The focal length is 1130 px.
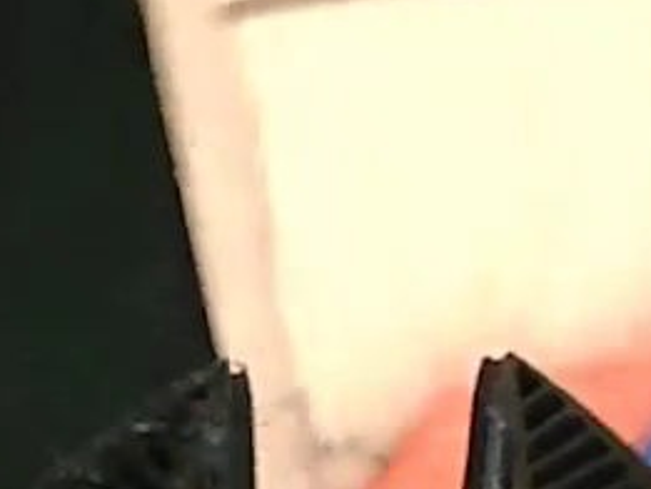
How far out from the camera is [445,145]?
0.196 metres

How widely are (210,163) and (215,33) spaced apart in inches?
0.85

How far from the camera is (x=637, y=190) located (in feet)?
0.663

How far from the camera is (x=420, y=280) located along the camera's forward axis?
0.665 ft

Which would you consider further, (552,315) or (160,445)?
(552,315)

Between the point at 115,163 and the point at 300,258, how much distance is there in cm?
3.5

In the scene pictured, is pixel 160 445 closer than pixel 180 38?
Yes

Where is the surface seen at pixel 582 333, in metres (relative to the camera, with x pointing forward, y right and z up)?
(0.209, 0.048, -0.016)

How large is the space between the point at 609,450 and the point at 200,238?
0.318ft

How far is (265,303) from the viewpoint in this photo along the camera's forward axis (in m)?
0.199

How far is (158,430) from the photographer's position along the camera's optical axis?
0.386ft

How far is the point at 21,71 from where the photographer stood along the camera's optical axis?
0.603 ft

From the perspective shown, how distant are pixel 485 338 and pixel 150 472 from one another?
4.21 inches

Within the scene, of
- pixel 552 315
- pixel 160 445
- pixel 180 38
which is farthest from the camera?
pixel 552 315

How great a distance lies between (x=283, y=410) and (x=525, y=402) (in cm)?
8.8

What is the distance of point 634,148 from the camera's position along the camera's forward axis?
200 mm

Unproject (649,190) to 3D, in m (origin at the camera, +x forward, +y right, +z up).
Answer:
(0.202, 0.058, 0.010)

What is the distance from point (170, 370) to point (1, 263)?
0.115 feet

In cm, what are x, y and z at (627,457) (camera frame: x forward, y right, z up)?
(11.5, 3.1, -2.2)

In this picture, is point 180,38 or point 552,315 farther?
point 552,315

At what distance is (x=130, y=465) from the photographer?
112mm

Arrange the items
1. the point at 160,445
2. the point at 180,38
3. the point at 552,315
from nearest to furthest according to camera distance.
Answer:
the point at 160,445 → the point at 180,38 → the point at 552,315

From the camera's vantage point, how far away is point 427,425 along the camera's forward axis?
211 mm
